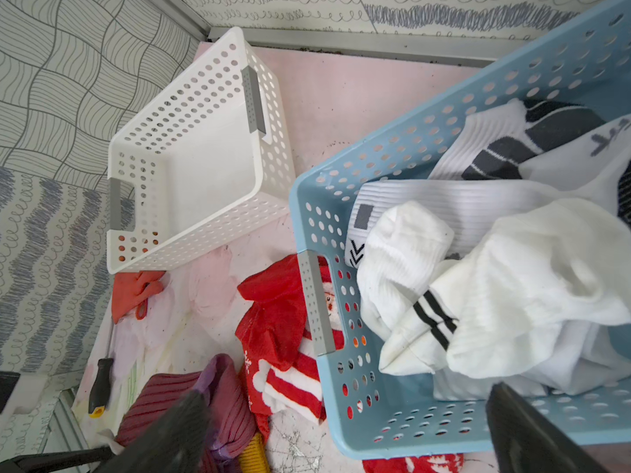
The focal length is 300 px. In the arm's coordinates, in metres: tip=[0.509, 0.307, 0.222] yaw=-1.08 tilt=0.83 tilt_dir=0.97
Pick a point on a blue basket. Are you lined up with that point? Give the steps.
Blue basket: at (404, 434)
Where the gripper would land, going straight down: (426, 359)
Error right in the picture ≈ -0.017 m
Error up in the picture ≈ -0.047 m
Picture right, in the arm's axes = (cos(yaw), sin(yaw)) = (cos(-1.08), sin(-1.08)) = (0.471, -0.882)
Picture up, in the arm's axes = (-sin(yaw), cos(yaw)) = (0.882, 0.471)
Move = error right × picture right + error up × picture up = -0.017 × (0.471, -0.882) + (-0.047) × (0.882, 0.471) = (-0.049, -0.007) m
New position = tip + move = (0.509, 0.307) + (-0.049, -0.007) = (0.460, 0.300) m
Length of the move = √((-0.049)² + (-0.007)²) = 0.049 m
Lined up (within 0.02 m)? 0.049 ≥ 0.02, so no
